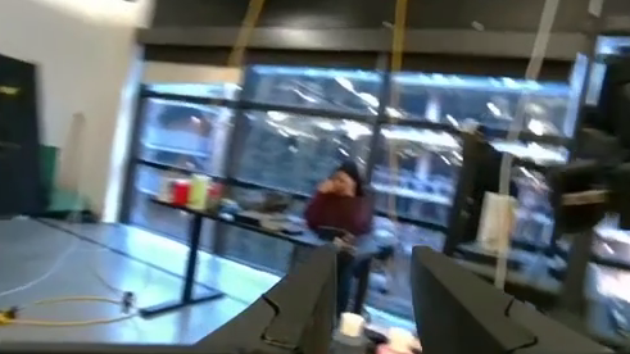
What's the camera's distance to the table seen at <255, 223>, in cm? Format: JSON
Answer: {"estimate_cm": 242.0}
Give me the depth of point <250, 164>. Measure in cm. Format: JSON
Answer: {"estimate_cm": 434.3}
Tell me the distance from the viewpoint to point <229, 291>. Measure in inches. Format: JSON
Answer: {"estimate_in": 137.3}
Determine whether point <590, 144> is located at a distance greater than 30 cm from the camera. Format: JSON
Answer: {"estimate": true}
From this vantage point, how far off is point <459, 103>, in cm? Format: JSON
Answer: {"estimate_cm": 348.0}
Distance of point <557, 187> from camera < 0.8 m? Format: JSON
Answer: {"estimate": true}
